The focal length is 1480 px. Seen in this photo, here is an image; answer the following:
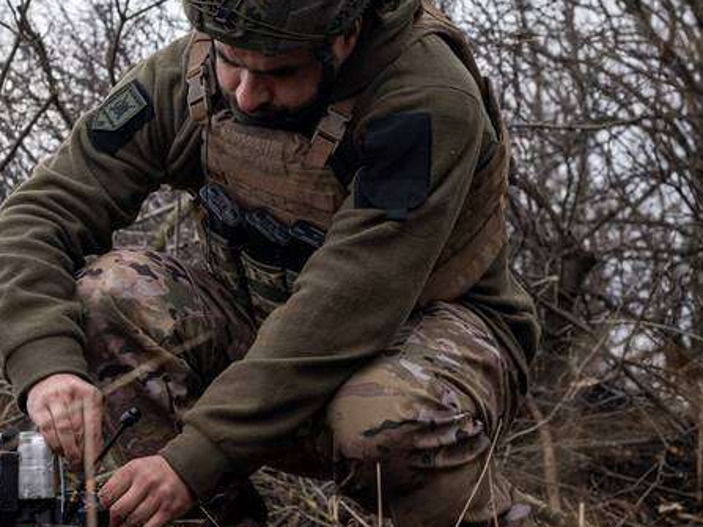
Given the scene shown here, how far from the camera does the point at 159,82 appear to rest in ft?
12.1

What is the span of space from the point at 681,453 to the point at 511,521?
2.68 meters

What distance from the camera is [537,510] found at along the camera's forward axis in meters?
5.34

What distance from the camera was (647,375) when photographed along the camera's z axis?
6.23 m

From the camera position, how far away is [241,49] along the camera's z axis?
3.27m

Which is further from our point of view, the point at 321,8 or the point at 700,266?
the point at 700,266

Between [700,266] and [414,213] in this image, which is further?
[700,266]

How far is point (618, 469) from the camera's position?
242 inches

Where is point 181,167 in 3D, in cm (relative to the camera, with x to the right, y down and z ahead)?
(-43, -24, 373)

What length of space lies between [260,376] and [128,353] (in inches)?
21.9

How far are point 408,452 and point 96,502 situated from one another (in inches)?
26.7

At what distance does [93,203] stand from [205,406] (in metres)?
0.80

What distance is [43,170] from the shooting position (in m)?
3.78

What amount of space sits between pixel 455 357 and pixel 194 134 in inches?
33.4

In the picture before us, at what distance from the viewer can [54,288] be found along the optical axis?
11.7 ft

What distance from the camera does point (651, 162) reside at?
22.3 feet

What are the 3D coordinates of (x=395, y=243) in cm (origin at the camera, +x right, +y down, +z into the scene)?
(9, -4, 326)

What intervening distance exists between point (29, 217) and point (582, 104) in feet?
12.3

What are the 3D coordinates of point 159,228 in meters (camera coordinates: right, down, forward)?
(-0.74, -0.13, 5.73)

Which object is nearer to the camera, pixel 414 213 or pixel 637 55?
pixel 414 213

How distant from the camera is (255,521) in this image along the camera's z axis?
149 inches
